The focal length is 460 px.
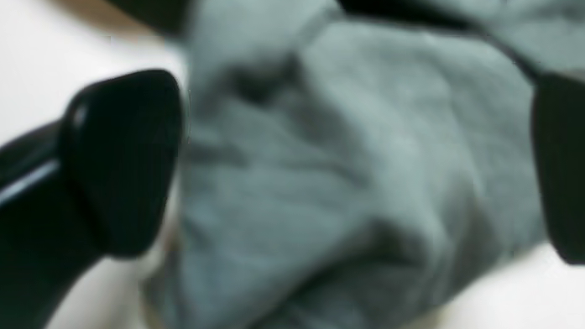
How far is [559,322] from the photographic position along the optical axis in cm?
16.1

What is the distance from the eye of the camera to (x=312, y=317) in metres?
0.148

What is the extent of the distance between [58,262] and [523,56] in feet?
0.440

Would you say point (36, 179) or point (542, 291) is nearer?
point (36, 179)

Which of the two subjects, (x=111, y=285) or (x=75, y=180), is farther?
(x=111, y=285)

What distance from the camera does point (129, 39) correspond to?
0.165 m

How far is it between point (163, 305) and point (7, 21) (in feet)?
0.355

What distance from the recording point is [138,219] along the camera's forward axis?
90mm

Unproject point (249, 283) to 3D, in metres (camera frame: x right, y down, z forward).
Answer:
(-0.010, 0.028, 0.115)

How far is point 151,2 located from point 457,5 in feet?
0.349

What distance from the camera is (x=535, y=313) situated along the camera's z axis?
161mm

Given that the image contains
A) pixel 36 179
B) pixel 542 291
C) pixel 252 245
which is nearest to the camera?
pixel 36 179

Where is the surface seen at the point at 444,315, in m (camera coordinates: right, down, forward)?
(0.053, 0.053, 0.158)

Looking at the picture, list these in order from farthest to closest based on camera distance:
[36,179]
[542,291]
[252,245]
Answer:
[542,291]
[252,245]
[36,179]

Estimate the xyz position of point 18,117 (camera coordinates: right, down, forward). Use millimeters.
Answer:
(-87, -16, 160)

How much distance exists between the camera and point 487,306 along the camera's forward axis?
0.524 feet

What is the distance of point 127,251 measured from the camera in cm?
8.7

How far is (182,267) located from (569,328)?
0.460 feet

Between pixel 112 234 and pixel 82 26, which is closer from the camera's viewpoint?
pixel 112 234

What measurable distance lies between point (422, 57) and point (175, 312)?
0.102 metres

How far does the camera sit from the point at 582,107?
6.8 centimetres

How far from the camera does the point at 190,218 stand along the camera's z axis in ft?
0.400
